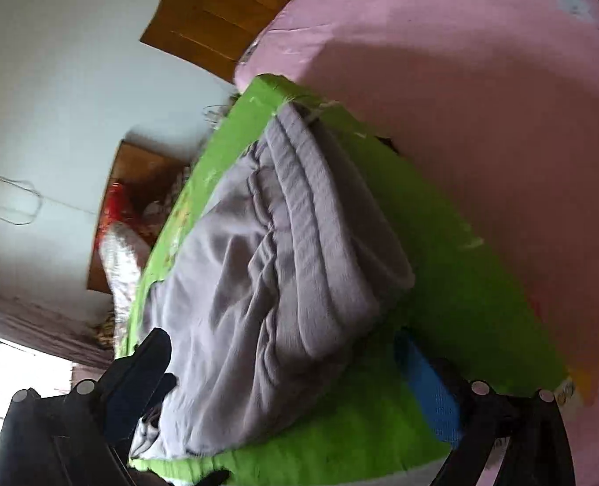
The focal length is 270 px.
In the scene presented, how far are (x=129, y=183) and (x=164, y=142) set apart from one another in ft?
1.197

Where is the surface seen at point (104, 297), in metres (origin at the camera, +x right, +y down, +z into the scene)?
(-1.865, 0.502, 2.086)

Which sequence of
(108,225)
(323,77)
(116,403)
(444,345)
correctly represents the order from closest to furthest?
(116,403), (444,345), (323,77), (108,225)

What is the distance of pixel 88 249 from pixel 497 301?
2431mm

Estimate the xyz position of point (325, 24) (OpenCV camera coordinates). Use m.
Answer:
(0.078, -0.555, 0.524)

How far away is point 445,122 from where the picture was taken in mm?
228

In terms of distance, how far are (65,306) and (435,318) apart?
3110 mm

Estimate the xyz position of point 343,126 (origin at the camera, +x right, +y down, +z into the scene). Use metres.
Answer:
(0.036, -0.094, 0.204)

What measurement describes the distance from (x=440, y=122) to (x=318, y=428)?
286 millimetres

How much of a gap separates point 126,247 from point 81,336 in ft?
5.152

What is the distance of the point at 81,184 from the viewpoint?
1.402 m

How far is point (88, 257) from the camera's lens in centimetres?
177.3

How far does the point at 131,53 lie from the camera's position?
103.2cm

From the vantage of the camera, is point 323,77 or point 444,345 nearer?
point 444,345

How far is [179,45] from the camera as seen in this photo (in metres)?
1.040

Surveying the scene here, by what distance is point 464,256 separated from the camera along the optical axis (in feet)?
0.381

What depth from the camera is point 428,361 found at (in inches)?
3.41

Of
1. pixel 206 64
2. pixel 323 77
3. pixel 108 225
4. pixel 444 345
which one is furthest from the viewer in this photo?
pixel 108 225

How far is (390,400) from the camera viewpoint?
0.371ft

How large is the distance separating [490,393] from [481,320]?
0.147ft

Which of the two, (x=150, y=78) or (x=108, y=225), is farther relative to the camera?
(x=108, y=225)

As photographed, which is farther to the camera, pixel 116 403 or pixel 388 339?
pixel 388 339

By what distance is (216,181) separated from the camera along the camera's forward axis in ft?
1.289
